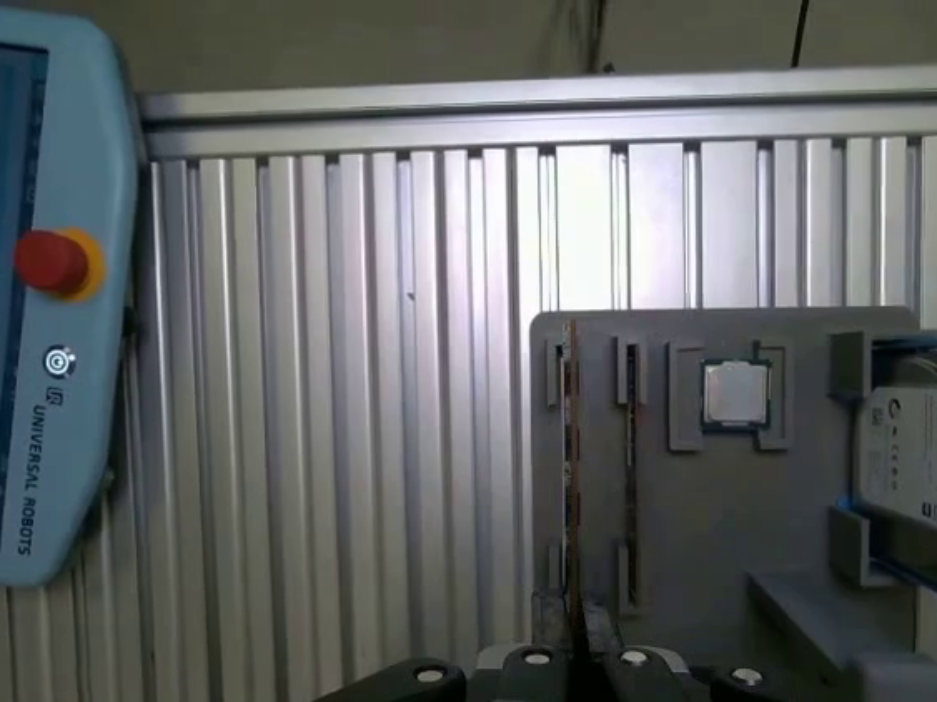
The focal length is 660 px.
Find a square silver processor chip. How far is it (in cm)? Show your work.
Position in the image: (734, 383)
Opposite edges: (703, 394), (768, 394)
Size in pixels = 768 - 703 = 65 px
Actual size: about 3.4 cm
Depth = focal length * actual size / size in pixels = 660 * 3.4 / 65 = 34.5 cm
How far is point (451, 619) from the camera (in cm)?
37.0
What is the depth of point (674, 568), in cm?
35.8
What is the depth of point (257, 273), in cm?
36.6
